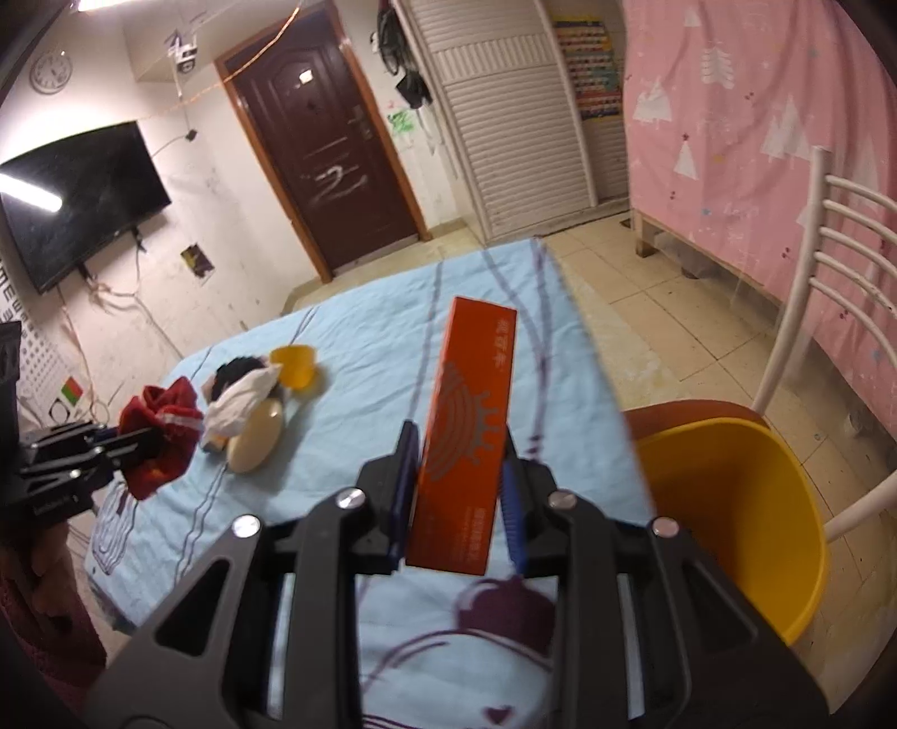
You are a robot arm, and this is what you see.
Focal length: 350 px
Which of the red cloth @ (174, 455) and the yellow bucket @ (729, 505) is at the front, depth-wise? red cloth
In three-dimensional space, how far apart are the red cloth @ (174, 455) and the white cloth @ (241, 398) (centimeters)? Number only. 6.9
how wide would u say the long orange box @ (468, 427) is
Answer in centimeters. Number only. 2.4
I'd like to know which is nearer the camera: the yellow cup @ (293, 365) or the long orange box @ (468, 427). long orange box
